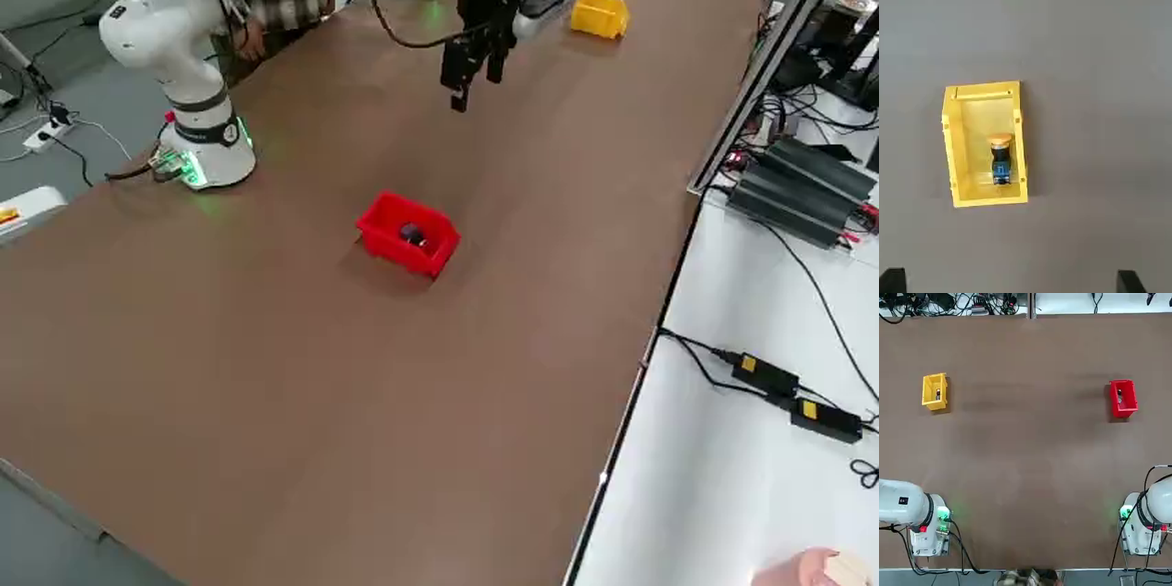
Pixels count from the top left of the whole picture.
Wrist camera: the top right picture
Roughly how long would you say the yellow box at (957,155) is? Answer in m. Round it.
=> 0.19 meters
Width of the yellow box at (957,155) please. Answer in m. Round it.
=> 0.12 meters
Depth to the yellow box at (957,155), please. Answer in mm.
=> 556 millimeters
